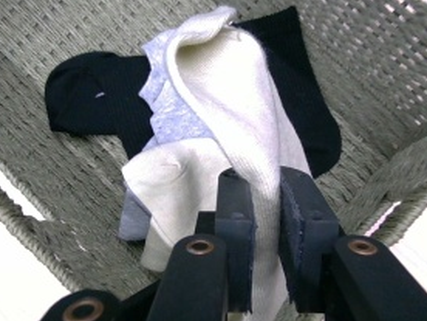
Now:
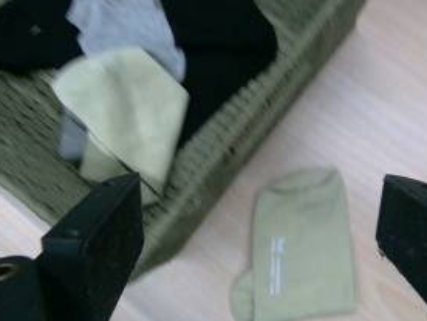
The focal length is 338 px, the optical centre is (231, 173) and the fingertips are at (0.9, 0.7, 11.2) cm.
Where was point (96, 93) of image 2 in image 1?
[168, 187]
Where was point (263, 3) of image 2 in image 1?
[331, 101]
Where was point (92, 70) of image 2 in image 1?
[166, 163]
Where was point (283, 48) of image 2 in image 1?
[348, 151]
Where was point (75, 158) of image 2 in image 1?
[133, 239]
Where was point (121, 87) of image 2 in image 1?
[192, 181]
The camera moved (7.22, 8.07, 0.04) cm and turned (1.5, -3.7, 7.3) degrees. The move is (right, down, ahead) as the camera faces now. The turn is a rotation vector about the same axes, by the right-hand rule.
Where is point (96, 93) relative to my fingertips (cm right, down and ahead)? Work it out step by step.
Match in image 1: (168, 187)
Lens distortion: small
Corrected for the turn = (168, 187) rotated by (-1.5, 3.7, -7.3) degrees = (193, 202)
Disparity in y = 202 - 93 = 109 px
Pixels from centre = 202 - 173 = 29 px
Depth = (focal length * move down - pixels from centre * move ahead) / disparity = (338 * 8.07 - 29 * 0.04) / 109 = (2727.66 - 1.16) / 109 = 2726.5 / 109 = 25.0 cm
Right of the camera = (x - centre x) * depth / focal length = (96 - 231) * 25.0 / 338 = -10.0 cm
Down from the camera = (y - centre y) * depth / focal length = (93 - 173) * 25.0 / 338 = -5.9 cm
Offset = (right, down, depth) - fingertips = (-10.0, -5.9, 25.0) - (0.9, 0.7, 11.2) = (-10.9, -6.6, 13.8) cm
Between the fingers? no
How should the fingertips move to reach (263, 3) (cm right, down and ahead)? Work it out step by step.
Match in image 1: (331, 101)
Lens distortion: small
Corrected for the turn = (331, 101) rotated by (-1.5, 3.7, -7.3) degrees = (345, 95)
Disparity in y = 95 - 3 = 92 px
Pixels from centre = 95 - 173 = -78 px
Depth = (focal length * move down - pixels from centre * move ahead) / disparity = (338 * 8.07 - (-78) * 0.04) / 92 = (2727.66 - (-3.12)) / 92 = 2730.78 / 92 = 29.7 cm
Right of the camera = (x - centre x) * depth / focal length = (263 - 231) * 29.7 / 338 = 2.8 cm
Down from the camera = (y - centre y) * depth / focal length = (3 - 173) * 29.7 / 338 = -14.9 cm
Offset = (right, down, depth) - fingertips = (2.8, -14.9, 29.7) - (0.9, 0.7, 11.2) = (1.9, -15.6, 18.5) cm
Between the fingers? no
